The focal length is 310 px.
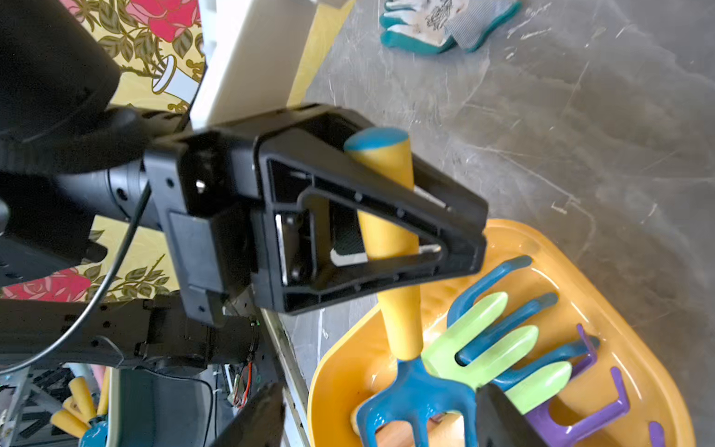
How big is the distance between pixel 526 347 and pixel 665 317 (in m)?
0.084

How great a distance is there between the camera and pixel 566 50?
275 millimetres

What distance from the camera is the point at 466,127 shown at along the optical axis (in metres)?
0.327

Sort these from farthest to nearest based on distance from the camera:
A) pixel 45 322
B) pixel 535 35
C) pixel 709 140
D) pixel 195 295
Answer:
pixel 45 322 > pixel 535 35 > pixel 709 140 > pixel 195 295

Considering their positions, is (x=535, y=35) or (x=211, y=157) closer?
(x=211, y=157)

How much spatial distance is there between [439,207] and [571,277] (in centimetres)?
12.0

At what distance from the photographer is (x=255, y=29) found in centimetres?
10.1

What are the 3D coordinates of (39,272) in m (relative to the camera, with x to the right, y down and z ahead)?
(-0.165, 0.023, 0.168)

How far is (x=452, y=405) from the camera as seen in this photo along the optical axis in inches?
6.14

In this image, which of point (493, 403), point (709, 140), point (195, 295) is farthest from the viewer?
point (709, 140)

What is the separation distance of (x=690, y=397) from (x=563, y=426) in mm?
70

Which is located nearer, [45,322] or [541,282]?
[541,282]

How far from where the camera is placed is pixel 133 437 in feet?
1.909

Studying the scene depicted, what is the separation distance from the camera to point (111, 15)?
48.2cm

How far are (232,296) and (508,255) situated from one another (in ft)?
0.714

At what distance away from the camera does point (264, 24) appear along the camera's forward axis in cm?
10.2

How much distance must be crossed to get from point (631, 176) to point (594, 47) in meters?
0.116

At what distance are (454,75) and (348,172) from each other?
0.315m

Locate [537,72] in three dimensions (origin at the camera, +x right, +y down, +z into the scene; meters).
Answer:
(0.171, -0.133, 0.288)

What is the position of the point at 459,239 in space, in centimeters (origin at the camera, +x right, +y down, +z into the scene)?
(3.6, 0.5, 10.8)

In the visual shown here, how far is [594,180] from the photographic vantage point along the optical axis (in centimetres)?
23.3

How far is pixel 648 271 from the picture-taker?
19.8cm

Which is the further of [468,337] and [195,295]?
[468,337]
